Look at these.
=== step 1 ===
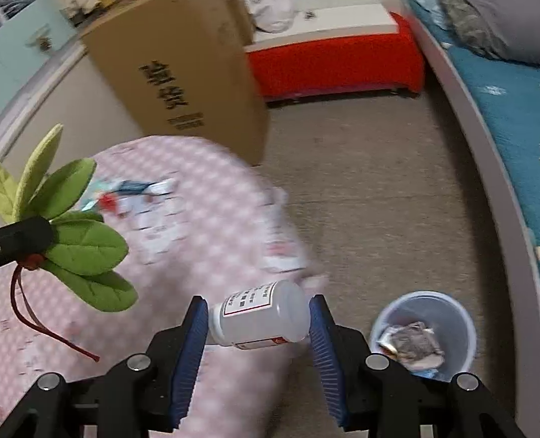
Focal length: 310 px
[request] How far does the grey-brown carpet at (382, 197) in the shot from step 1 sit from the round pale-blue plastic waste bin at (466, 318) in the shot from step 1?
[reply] Around 0.608 m
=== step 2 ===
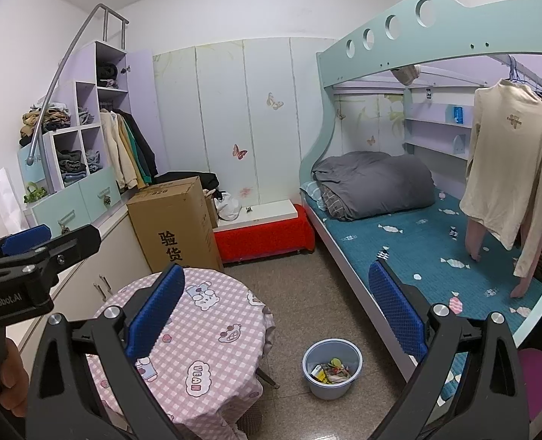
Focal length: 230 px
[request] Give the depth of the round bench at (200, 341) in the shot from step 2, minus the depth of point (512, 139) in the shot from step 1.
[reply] -0.093 m
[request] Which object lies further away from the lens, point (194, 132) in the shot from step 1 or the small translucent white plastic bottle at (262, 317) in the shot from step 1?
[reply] Point (194, 132) in the shot from step 1
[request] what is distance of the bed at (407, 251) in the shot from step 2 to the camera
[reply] Around 1.106 m
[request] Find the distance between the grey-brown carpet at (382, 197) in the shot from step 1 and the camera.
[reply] Around 1.099 m
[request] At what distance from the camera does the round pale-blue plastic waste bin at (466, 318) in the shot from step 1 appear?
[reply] Around 0.570 m
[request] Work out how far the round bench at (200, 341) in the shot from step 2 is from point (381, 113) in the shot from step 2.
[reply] Around 2.234 m
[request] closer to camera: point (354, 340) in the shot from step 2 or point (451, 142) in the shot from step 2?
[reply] Point (354, 340) in the shot from step 2
